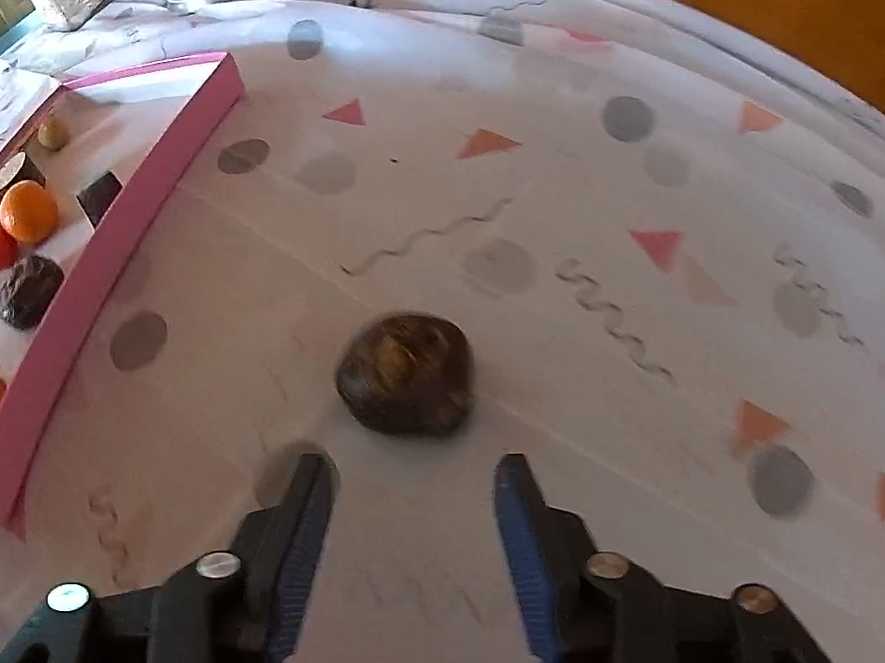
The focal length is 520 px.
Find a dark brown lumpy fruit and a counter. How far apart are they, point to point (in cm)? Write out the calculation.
Dark brown lumpy fruit: at (407, 386), depth ≈ 16.9 cm
Counter: at (590, 147), depth ≈ 25.2 cm
Difference in the image plane ≈ 15.1 cm
Depth difference = 25.2 − 16.9 = 8.3 cm
Distance = √(difference in the image plane² + depth difference²) = √(15.1² + 8.3²) = 17.2 cm
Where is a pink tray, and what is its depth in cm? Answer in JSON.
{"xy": [155, 188], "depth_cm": 24.6}
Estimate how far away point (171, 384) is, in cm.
20.1
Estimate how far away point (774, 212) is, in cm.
21.8
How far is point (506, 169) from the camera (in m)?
0.249
